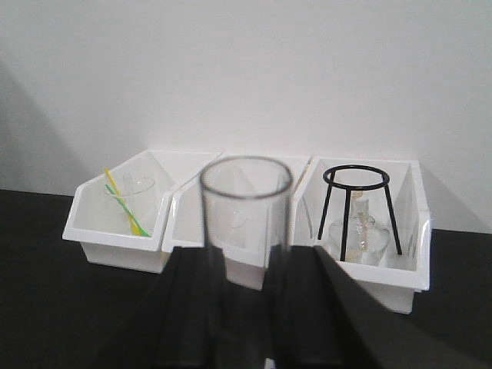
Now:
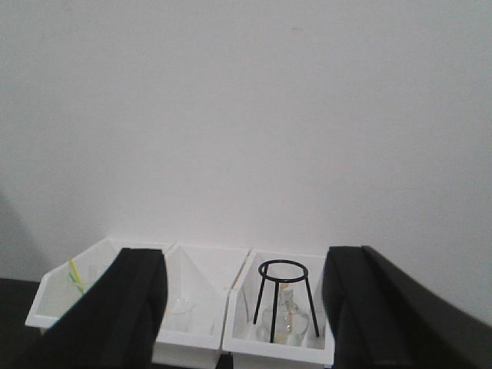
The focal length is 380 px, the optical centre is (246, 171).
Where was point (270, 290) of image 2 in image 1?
[338, 201]
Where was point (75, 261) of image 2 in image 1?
[113, 173]
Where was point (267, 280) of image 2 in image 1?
[334, 189]
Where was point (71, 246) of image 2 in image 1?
[112, 159]
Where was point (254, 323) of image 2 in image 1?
[318, 238]
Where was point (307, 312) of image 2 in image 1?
[387, 226]
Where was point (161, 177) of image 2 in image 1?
[201, 73]
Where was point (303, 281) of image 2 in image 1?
[381, 189]
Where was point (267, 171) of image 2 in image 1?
[332, 55]
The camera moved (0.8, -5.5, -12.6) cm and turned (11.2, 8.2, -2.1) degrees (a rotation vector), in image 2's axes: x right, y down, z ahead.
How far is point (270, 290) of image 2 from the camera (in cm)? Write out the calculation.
In image 1: (338, 201)
Lens distortion: small
With the camera's turn undone = (338, 201) rotated by (-11.2, -8.2, 2.1) degrees = (282, 279)
Parallax in x = 282 - 270 = 12 px
Pixels from centre = 282 - 246 = 36 px
Depth = (focal length * move right - pixels from centre * move ahead) / parallax = (380 * 0.8 - 36 * (-12.6)) / 12 = (304 - (-453.6)) / 12 = 757.6 / 12 = 63.1 cm
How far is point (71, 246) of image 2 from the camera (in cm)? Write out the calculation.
In image 1: (112, 159)
Lens distortion: small
With the camera's turn undone = (112, 159) rotated by (-11.2, -8.2, 2.1) degrees = (44, 229)
Parallax in x = 44 - 71 = -27 px
Pixels from centre = 44 - 246 = -202 px
Depth = (focal length * move right - pixels from centre * move ahead) / parallax = (380 * 0.8 - (-202) * (-12.6)) / (-27) = (304 - 2545.2) / (-27) = -2241.2 / (-27) = 83.0 cm
